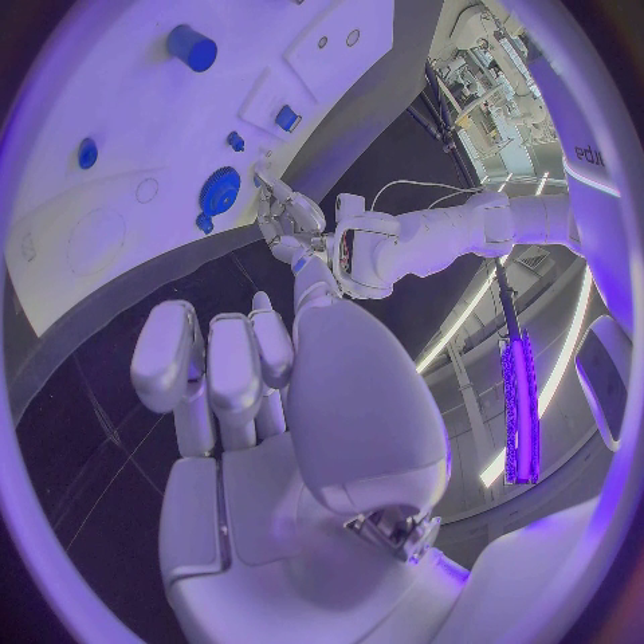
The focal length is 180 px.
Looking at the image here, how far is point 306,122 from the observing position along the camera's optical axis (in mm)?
219

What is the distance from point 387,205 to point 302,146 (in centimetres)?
49.4

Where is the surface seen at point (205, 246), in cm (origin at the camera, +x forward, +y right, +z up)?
(28.0, -19.7, 10.8)

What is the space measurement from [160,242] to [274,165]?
204 mm

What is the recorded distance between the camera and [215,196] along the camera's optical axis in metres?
0.184

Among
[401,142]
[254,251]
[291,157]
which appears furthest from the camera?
[254,251]

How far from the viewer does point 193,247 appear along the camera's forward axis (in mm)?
248

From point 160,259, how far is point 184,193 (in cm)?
9.0

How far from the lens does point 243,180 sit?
229 mm

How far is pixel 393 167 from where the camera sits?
0.566m

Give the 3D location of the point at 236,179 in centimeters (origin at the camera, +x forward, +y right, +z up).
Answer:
(19.8, -10.4, 15.1)

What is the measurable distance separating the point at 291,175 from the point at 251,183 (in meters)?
0.125

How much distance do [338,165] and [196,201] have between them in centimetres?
49.8

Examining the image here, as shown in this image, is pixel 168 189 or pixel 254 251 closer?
pixel 168 189

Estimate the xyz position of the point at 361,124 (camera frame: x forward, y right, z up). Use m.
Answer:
(0.349, 0.118, 0.406)

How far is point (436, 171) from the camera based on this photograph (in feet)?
1.693

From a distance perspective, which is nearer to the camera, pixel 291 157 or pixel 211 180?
pixel 211 180

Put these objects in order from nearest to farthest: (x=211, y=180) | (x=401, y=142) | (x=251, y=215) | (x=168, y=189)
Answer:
(x=168, y=189) → (x=211, y=180) → (x=251, y=215) → (x=401, y=142)

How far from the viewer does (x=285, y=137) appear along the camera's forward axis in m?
0.210

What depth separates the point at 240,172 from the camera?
0.688 ft

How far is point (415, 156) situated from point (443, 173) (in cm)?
12.5

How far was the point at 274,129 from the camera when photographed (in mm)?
180

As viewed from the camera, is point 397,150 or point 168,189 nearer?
point 168,189
